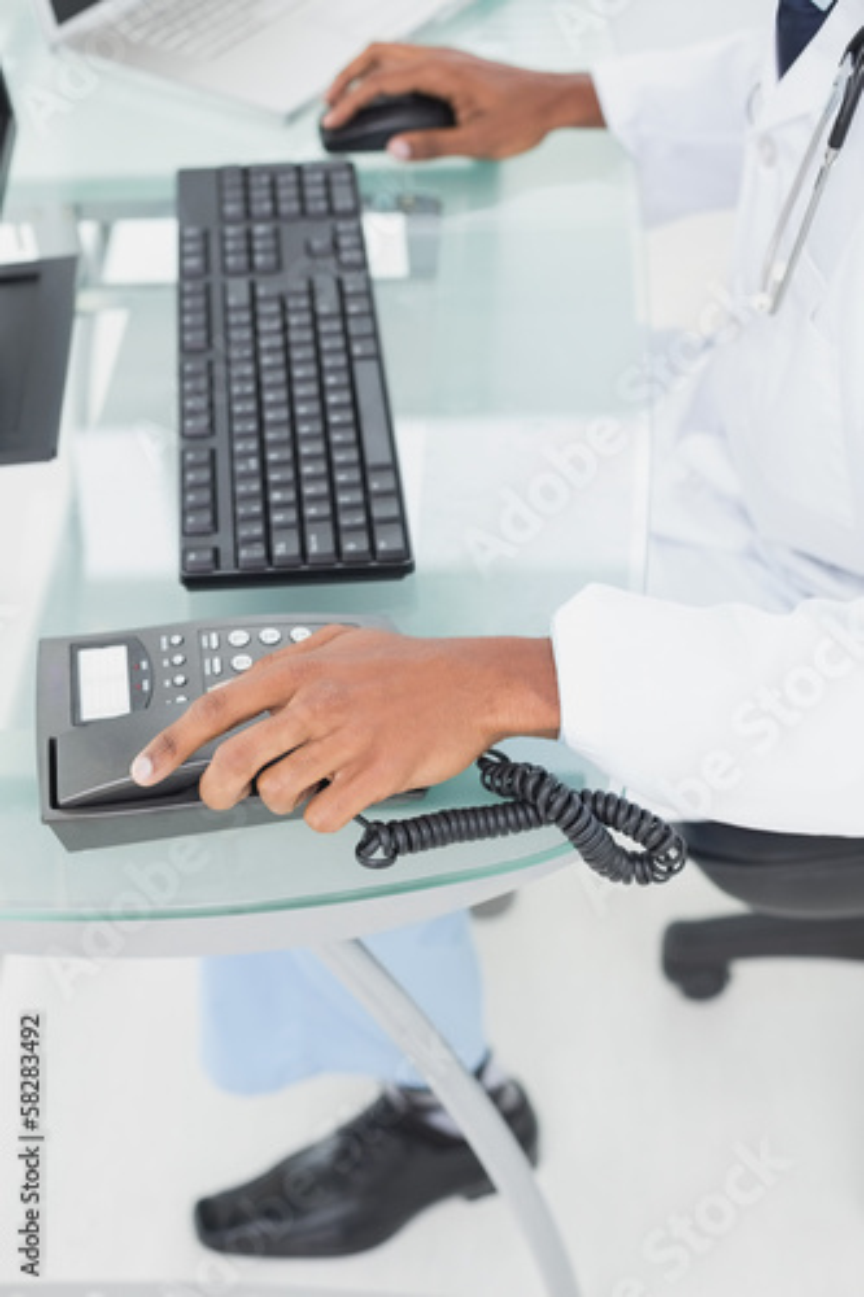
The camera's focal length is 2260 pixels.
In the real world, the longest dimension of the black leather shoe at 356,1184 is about 30.5cm.
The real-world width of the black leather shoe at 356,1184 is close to 10.4cm.
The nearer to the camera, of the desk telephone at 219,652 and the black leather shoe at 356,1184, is the desk telephone.
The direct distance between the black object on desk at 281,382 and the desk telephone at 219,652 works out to 25.9cm.
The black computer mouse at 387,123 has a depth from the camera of 182.5cm.
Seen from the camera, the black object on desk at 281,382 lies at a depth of 161.2cm.
